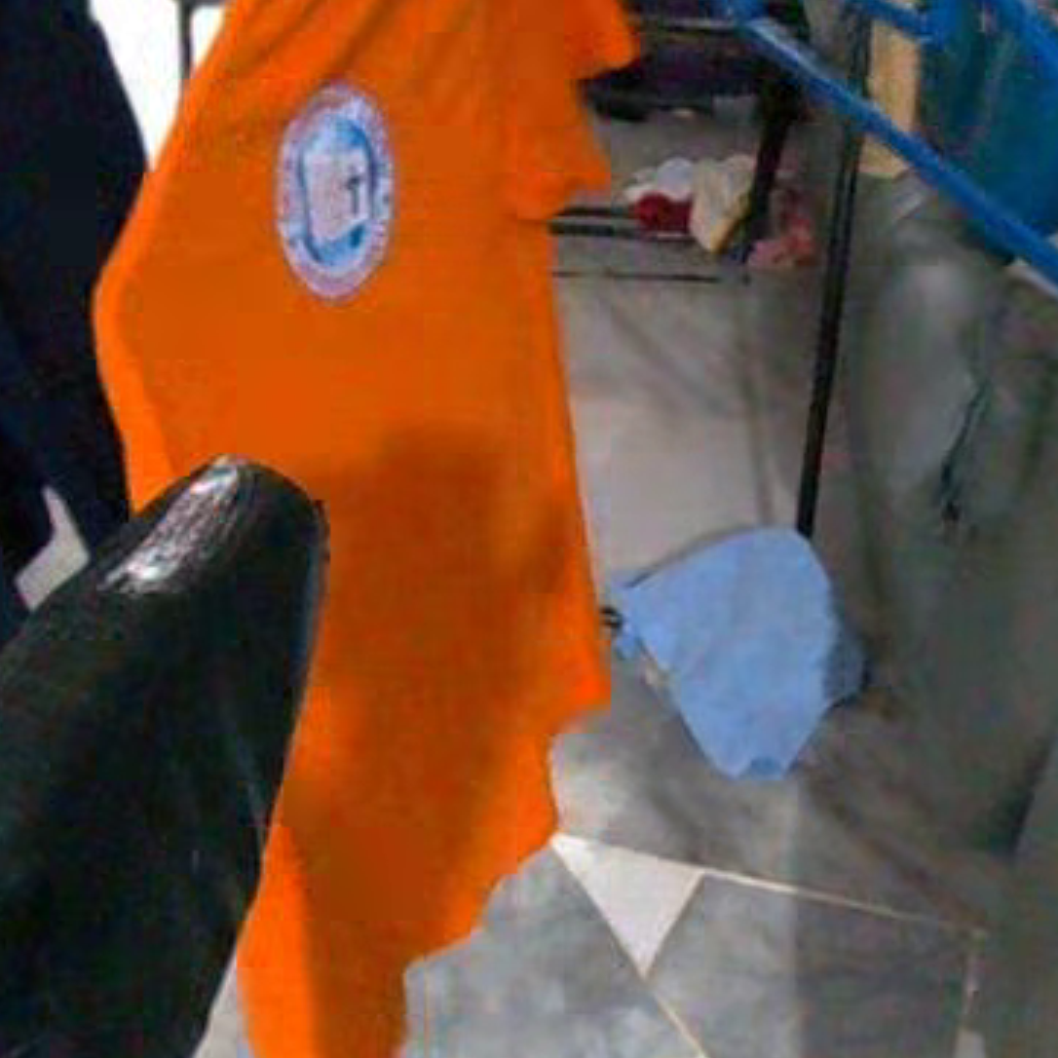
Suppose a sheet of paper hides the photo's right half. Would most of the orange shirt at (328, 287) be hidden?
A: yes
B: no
B
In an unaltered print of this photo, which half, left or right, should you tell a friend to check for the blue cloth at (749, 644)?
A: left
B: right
B
